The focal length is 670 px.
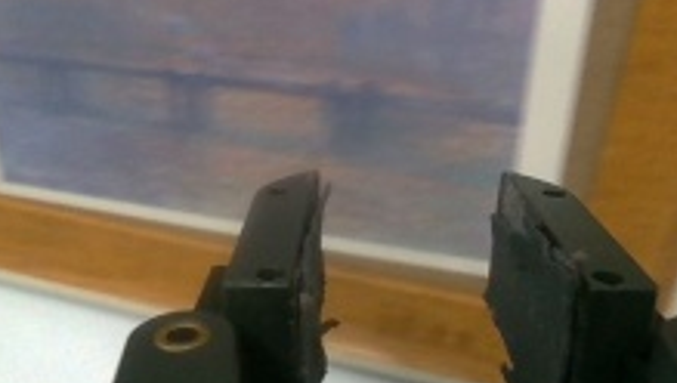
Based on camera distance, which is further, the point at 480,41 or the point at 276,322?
the point at 480,41

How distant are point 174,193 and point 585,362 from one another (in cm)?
15.3

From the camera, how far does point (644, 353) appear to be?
7.3 centimetres

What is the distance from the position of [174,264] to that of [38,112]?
6.1 centimetres

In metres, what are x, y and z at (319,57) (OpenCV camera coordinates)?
(-0.005, -0.035, 0.174)

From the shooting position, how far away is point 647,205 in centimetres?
15.9

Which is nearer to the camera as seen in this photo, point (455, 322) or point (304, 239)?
point (304, 239)

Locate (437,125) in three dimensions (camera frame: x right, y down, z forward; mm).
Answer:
(26, -17, 174)

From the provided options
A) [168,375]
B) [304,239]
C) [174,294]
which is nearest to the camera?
[168,375]

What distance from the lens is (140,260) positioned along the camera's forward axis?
0.705ft

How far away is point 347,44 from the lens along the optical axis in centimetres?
17.0

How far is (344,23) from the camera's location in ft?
0.550

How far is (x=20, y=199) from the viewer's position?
0.722 feet

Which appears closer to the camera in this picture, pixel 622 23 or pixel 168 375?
pixel 168 375

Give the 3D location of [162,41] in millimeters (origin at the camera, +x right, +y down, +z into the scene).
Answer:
(-48, -41, 183)

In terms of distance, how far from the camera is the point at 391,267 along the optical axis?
0.194m

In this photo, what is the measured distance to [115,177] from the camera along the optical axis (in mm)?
208

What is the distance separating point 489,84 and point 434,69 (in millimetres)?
14

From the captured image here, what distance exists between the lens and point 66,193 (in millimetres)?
216

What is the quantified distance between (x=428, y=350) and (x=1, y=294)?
0.147 meters

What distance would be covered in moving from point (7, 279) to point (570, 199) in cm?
20.3

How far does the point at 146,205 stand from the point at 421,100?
0.094m

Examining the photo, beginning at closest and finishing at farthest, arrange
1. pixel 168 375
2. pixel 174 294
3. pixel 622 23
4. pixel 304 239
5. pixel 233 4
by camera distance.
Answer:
pixel 168 375 < pixel 304 239 < pixel 622 23 < pixel 233 4 < pixel 174 294
